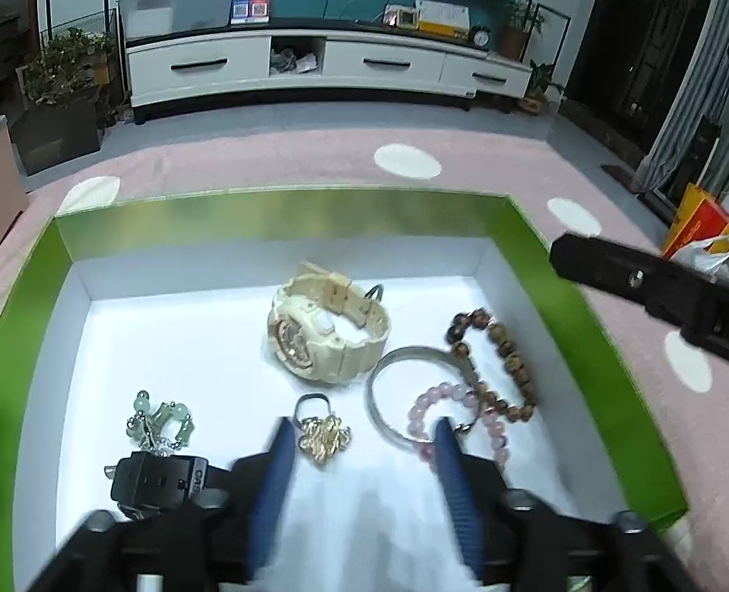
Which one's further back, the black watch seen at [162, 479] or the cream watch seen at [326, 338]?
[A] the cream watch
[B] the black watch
A

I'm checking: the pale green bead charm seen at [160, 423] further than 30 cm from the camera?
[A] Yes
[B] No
B

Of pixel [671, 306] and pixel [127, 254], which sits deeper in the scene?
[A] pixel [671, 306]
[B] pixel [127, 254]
B

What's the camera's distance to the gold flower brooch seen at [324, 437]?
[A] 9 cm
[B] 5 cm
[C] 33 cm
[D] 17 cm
D

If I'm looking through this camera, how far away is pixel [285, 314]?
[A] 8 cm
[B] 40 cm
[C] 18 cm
C

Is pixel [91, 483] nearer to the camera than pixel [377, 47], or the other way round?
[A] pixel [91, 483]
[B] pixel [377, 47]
A

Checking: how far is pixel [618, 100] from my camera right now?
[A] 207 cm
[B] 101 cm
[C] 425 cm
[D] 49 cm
A

